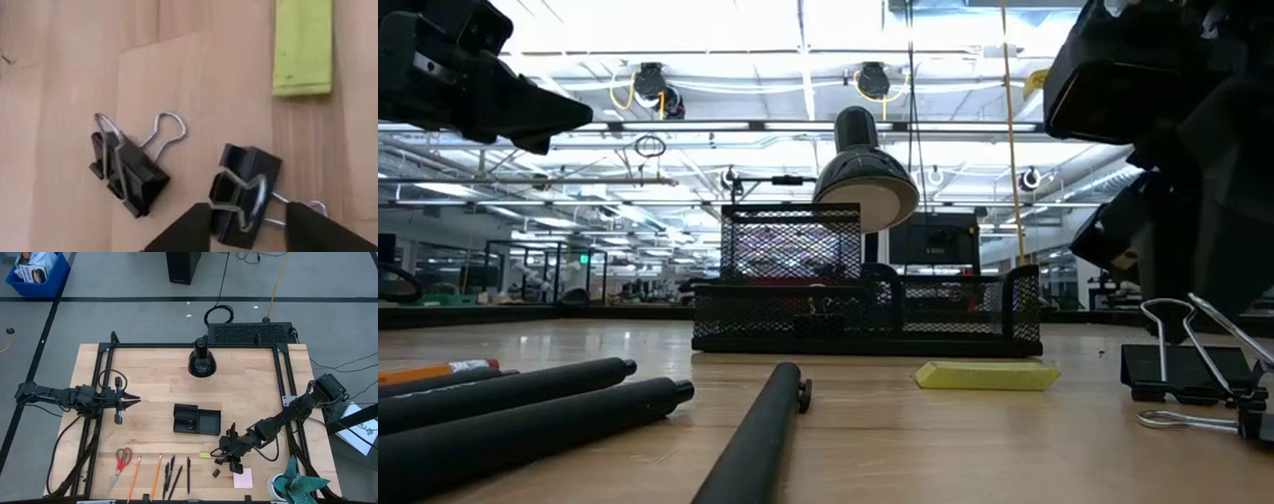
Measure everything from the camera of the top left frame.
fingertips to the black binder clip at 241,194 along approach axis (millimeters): 19
